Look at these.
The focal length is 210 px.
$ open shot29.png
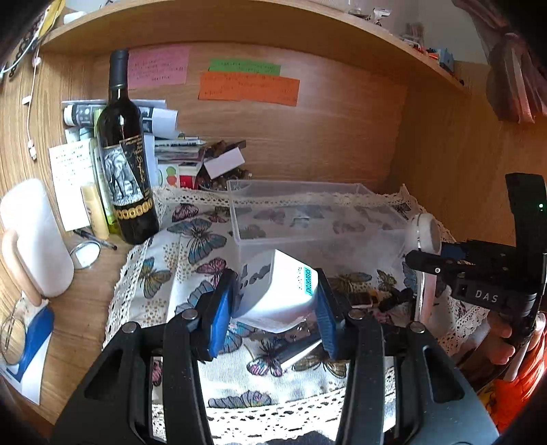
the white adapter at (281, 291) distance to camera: 8.8 centimetres.
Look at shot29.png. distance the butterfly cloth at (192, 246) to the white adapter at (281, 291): 22.7 centimetres.
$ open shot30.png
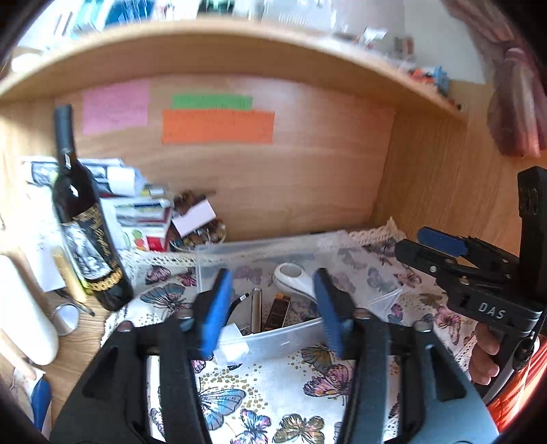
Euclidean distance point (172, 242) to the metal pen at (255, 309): 18.4 centimetres.
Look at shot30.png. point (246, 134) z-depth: 36.5 centimetres.
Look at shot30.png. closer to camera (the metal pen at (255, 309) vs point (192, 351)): Point (192, 351).
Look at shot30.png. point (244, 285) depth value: 32.3 centimetres.
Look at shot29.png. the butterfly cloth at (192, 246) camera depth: 28.1 centimetres.
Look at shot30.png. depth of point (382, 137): 45.0 centimetres.
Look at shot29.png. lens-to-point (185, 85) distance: 32.9 centimetres.
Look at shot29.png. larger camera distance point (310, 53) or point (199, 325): Point (310, 53).
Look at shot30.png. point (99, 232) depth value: 19.3 centimetres.
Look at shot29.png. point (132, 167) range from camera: 22.5 centimetres.
